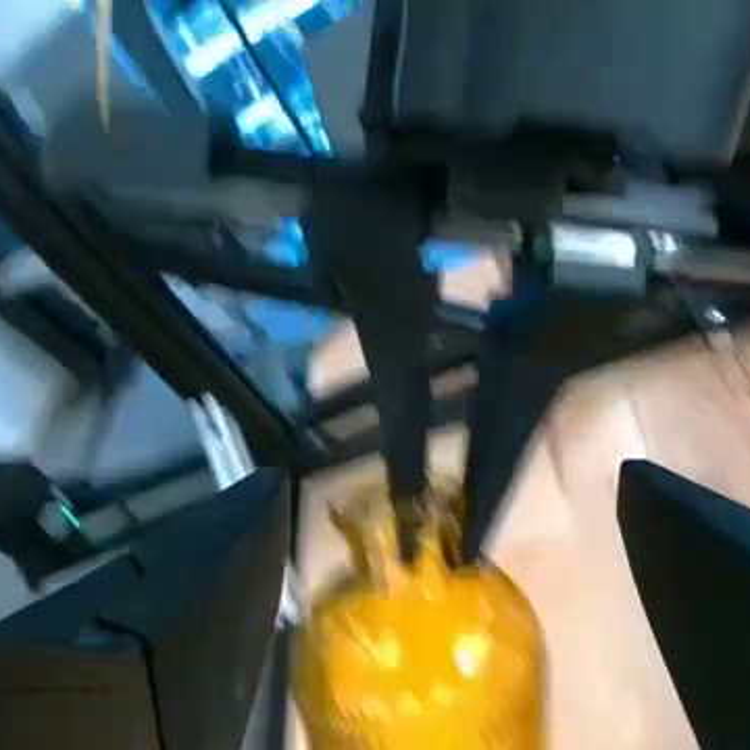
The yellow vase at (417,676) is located six centimetres from the end effector's fingertips.
